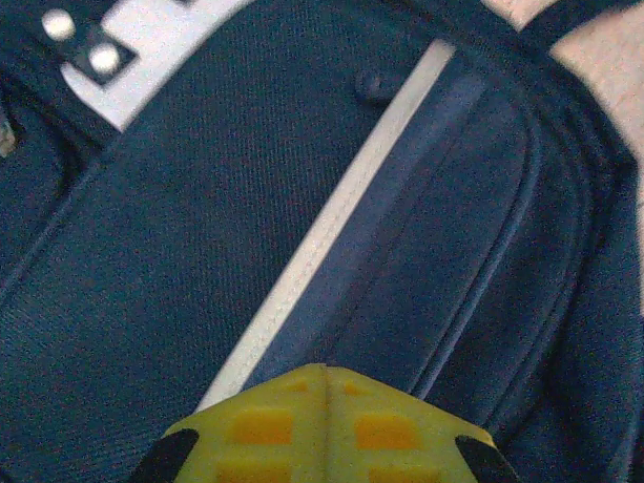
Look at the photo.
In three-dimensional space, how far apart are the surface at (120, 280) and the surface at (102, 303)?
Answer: 1.0 cm
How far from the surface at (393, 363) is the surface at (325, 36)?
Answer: 13.5 cm
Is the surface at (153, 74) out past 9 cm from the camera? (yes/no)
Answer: Yes
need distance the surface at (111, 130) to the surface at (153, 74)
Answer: 3.4 cm
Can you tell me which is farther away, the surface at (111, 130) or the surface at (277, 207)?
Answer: The surface at (111, 130)
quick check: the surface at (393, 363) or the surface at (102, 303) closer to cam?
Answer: The surface at (393, 363)
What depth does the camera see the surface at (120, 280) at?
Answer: 15.1 cm
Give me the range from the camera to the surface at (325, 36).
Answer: 17.2 cm
